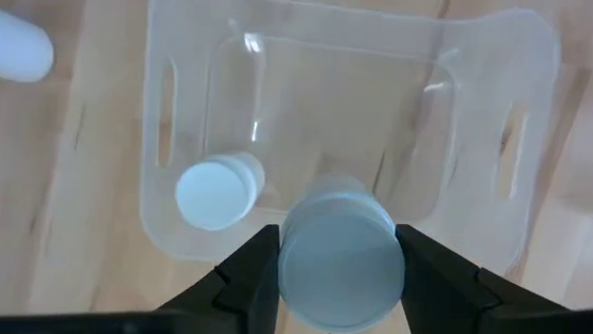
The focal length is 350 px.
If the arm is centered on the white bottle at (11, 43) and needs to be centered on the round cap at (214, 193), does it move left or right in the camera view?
right
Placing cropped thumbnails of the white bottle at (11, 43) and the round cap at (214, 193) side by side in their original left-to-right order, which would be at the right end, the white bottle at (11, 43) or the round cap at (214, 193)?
the round cap
